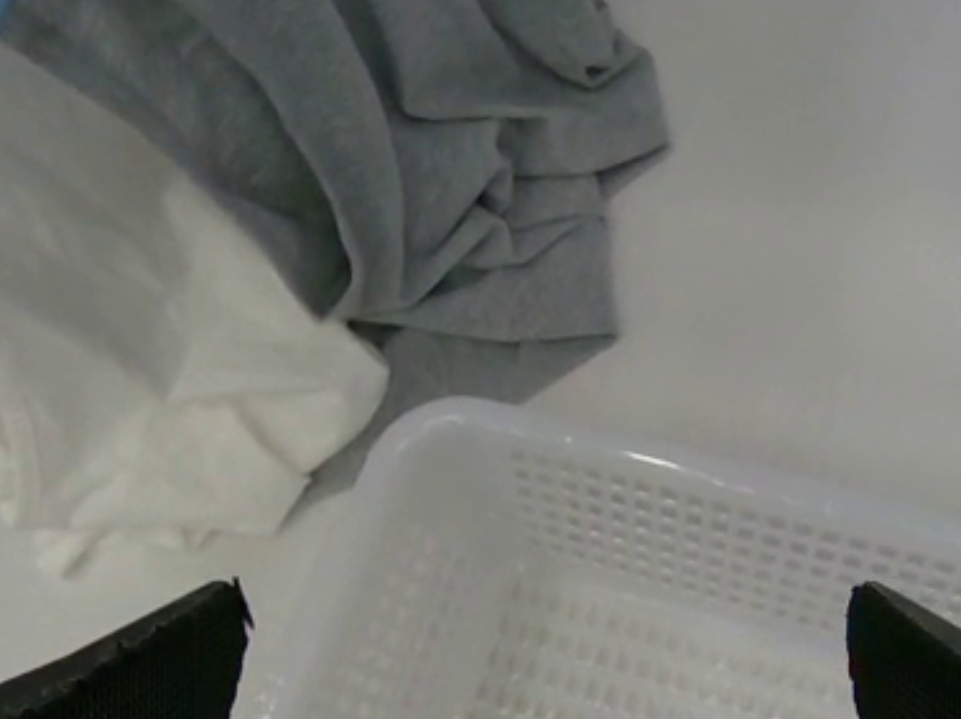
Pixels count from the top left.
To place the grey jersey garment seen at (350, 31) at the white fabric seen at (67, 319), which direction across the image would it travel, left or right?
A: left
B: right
A
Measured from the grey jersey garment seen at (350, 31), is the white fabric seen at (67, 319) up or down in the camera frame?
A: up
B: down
B
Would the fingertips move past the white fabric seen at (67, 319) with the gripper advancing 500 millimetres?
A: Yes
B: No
A
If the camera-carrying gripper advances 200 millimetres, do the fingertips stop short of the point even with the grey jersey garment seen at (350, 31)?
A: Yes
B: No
A
